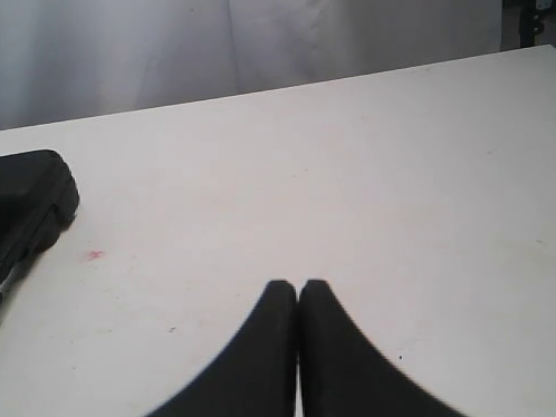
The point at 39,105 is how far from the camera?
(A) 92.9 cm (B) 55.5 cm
A
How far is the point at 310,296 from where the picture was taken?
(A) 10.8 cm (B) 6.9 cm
A
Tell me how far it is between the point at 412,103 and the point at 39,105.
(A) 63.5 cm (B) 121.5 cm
A
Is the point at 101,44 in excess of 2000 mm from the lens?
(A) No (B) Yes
A
